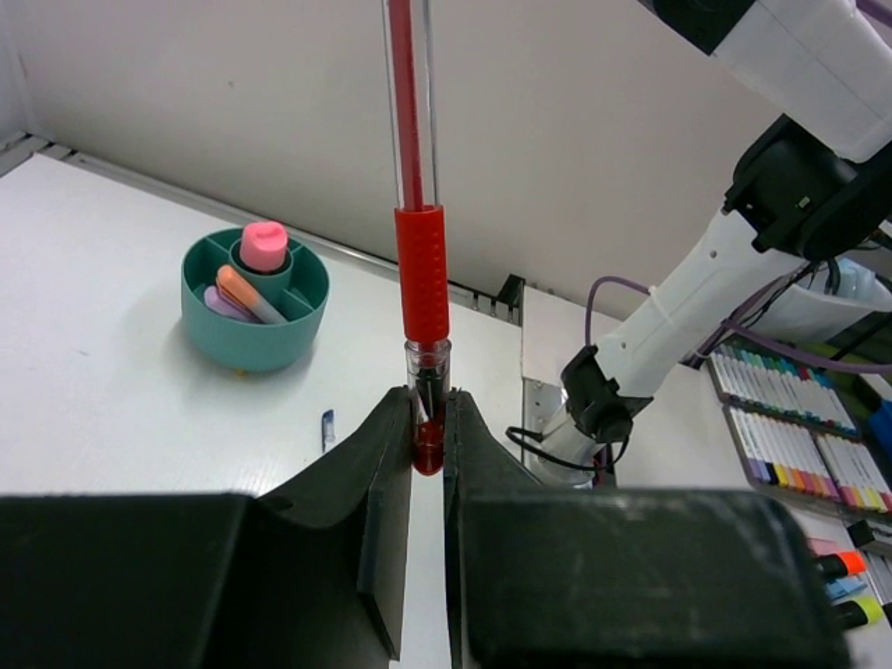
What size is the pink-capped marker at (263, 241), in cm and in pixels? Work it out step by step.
Physical size ≈ 4.8 cm
Edge pixels: (263, 222), (263, 272)
Size in pixels = 272 − 222 = 50 px
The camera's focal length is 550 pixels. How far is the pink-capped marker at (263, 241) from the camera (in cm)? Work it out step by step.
Depth = focal length × physical size ÷ size in pixels = 550 × 4.8 ÷ 50 = 52.8 cm
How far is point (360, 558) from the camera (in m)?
0.071
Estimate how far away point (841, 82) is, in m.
0.310
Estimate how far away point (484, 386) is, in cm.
71.0
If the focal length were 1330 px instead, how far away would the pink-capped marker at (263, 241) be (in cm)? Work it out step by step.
Depth = focal length × physical size ÷ size in pixels = 1330 × 4.8 ÷ 50 = 127.7 cm
